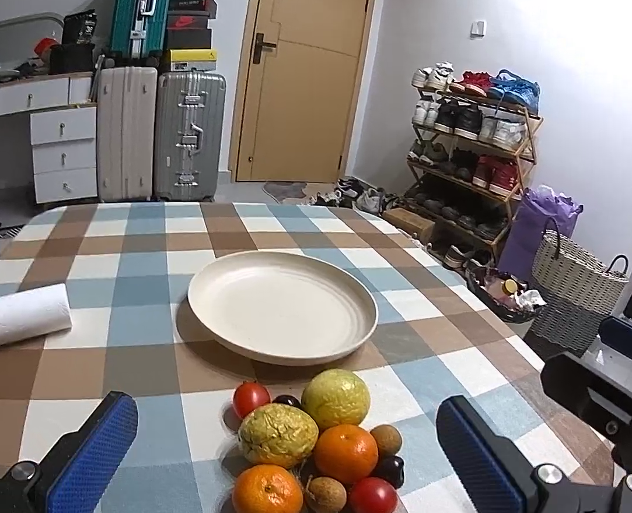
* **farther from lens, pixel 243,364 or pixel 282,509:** Pixel 243,364
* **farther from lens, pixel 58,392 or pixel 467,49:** Pixel 467,49
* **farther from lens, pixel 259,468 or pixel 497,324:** Pixel 497,324
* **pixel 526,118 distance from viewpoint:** 1.528 meters
